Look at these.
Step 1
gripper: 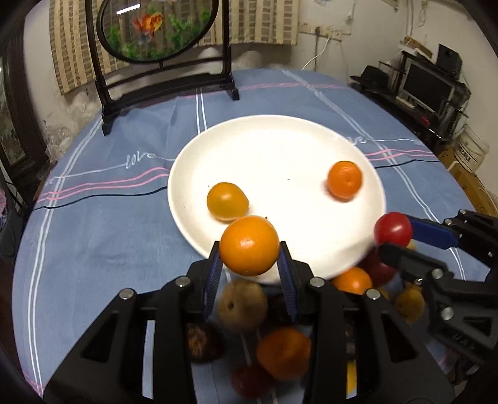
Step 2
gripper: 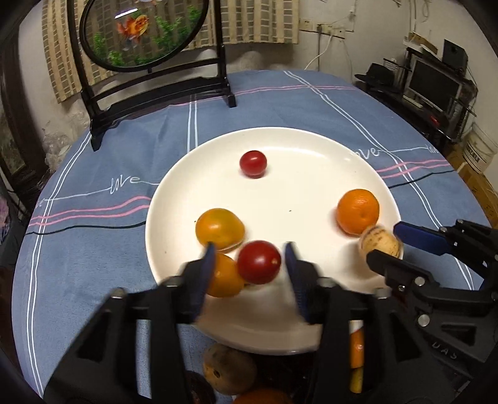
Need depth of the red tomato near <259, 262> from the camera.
12.4cm
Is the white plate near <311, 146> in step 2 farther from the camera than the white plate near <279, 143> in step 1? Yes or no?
No
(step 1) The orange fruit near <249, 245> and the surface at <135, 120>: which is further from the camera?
The surface at <135, 120>
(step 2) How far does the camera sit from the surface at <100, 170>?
26.7cm
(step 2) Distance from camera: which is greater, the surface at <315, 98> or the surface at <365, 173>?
The surface at <315, 98>
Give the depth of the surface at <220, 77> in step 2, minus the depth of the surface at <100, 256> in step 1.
22.5cm
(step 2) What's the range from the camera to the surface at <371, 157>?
25.3cm
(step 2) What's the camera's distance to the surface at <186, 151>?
28.0cm
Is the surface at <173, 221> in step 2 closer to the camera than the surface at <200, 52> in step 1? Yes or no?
Yes
